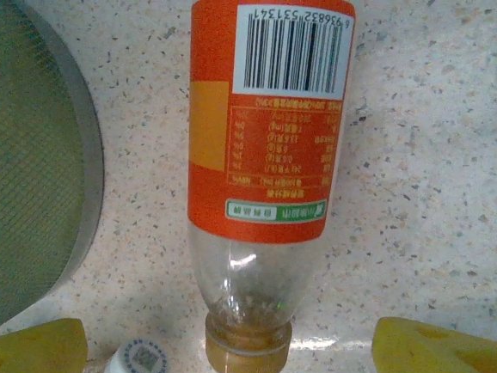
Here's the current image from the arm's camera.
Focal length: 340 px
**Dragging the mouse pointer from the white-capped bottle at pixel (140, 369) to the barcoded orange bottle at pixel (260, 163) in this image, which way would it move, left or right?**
right

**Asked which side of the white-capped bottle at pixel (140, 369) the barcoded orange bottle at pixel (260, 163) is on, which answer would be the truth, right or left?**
right

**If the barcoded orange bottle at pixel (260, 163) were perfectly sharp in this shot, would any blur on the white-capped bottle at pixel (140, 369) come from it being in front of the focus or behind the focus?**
behind the focus

